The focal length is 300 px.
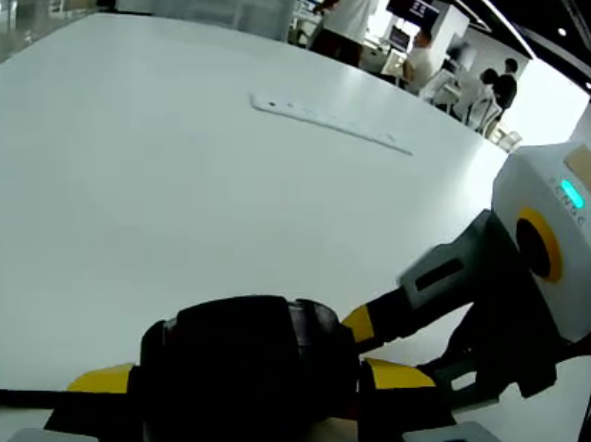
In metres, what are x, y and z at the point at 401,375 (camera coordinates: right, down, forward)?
(0.037, 0.051, 0.088)

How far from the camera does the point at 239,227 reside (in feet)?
0.730

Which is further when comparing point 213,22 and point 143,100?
point 213,22

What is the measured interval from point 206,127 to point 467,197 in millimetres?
444

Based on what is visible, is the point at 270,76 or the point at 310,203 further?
the point at 270,76

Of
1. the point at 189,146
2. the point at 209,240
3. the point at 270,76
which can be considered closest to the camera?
the point at 209,240

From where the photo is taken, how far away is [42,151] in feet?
0.618

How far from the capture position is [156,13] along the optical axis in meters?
0.761

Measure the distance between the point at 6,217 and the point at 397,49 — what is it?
13.515ft

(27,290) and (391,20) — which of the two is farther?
(391,20)

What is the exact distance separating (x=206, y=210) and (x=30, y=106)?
0.247m

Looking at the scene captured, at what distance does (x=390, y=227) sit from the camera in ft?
0.998

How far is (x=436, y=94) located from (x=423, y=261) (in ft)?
12.374

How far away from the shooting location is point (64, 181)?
18.2 cm

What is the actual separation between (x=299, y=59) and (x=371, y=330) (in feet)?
2.323

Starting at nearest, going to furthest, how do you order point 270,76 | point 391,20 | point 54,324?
point 54,324 → point 270,76 → point 391,20

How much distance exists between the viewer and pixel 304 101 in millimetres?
464

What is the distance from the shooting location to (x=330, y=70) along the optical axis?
725 mm

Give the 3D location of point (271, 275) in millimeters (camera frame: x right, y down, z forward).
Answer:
(-16, 37, 204)

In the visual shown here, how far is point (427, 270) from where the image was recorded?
155 mm

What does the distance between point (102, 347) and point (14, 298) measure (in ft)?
0.207

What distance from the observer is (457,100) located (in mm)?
3227

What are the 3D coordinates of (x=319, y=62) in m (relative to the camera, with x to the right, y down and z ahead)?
(0.074, -0.439, 0.759)
